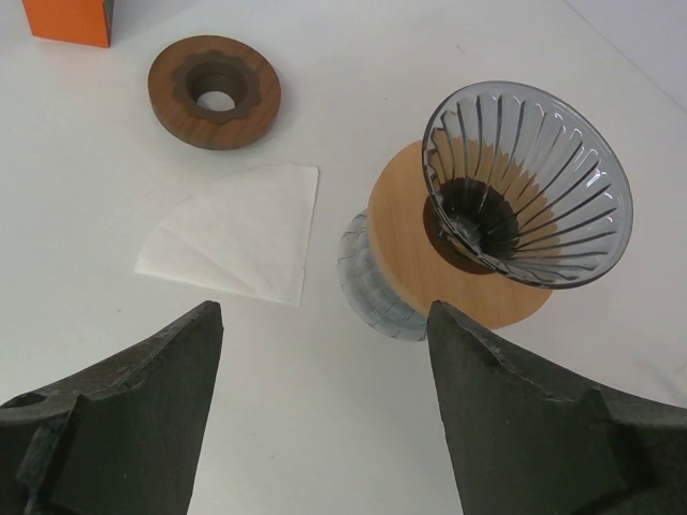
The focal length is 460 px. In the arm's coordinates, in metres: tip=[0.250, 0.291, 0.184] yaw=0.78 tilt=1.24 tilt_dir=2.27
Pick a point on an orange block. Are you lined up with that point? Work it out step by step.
Orange block: pixel (66, 20)
Where the gripper would land if lowered vertically: (267, 368)
Offset right in the picture ≈ -0.164 m
Offset up in the picture ≈ 0.248 m
Picture right, in the arm's axes = (cos(yaw), sin(yaw)) = (cos(0.78), sin(0.78)) = (0.711, 0.703)
Picture up, in the arm's axes = (-sin(yaw), cos(yaw)) = (-0.703, 0.711)
Move = offset right × picture right + offset up × picture up = -0.164 × (0.711, 0.703) + 0.248 × (-0.703, 0.711) = (-0.291, 0.061) m
New position = tip + move = (0.250, 0.291) + (-0.291, 0.061) = (-0.041, 0.352) m
Distance to move = √((-0.291)² + 0.061²) = 0.297 m
Lined up (within 0.02 m)? 0.297 ≥ 0.02, so no
